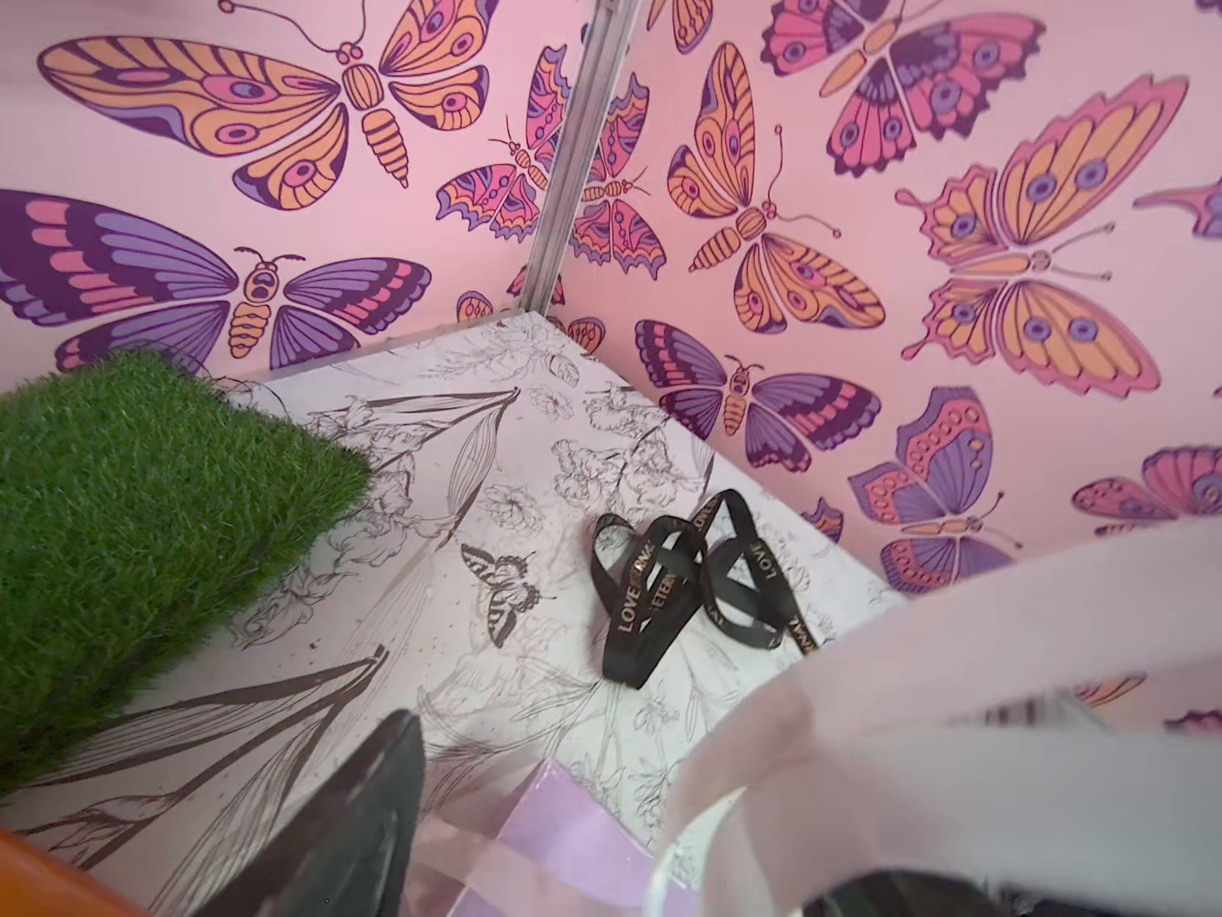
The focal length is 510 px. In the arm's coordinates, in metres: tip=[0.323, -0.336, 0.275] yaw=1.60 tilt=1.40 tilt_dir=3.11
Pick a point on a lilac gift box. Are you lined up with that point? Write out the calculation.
Lilac gift box: at (560, 829)
Where the gripper would land if lowered vertically: below the image
Error right in the image ≈ 0.041 m
Error up in the image ≈ 0.049 m
Image right, in the arm's axes = (cos(yaw), sin(yaw)) = (cos(1.60), sin(1.60)) = (-0.029, 1.000)
Image up, in the arm's axes = (-sin(yaw), cos(yaw)) = (-1.000, -0.029)
Move = error right × image right + error up × image up = 0.041 × (-0.029, 1.000) + 0.049 × (-1.000, -0.029) = (-0.050, 0.040) m
New position = tip + move = (0.323, -0.336) + (-0.050, 0.040) = (0.273, -0.296) m
Distance to move = √((-0.050)² + 0.040²) = 0.064 m
Lined up (within 0.02 m)? 0.064 ≥ 0.02, so no
